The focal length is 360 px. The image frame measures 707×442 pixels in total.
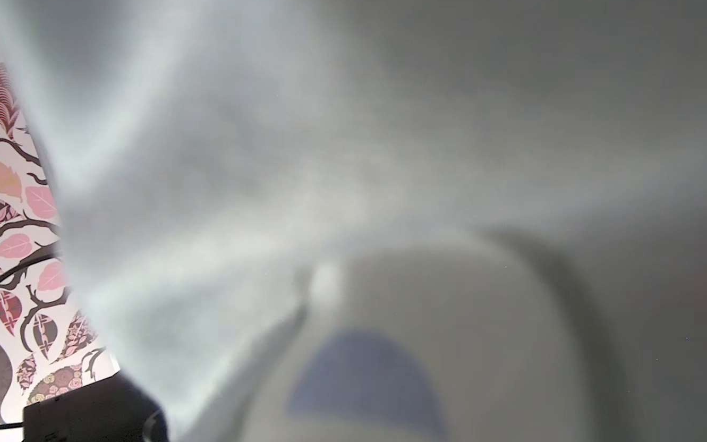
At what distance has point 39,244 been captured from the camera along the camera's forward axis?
68.9 centimetres

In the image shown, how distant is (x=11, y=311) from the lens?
68.0 cm

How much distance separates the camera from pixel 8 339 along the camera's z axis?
2.233 ft

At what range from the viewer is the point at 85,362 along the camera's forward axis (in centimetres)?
71.9

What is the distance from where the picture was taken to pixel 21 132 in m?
0.673

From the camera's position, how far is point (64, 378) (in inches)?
27.89

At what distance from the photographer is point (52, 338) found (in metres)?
0.701

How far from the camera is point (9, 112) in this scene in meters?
0.666

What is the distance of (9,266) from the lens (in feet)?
2.221
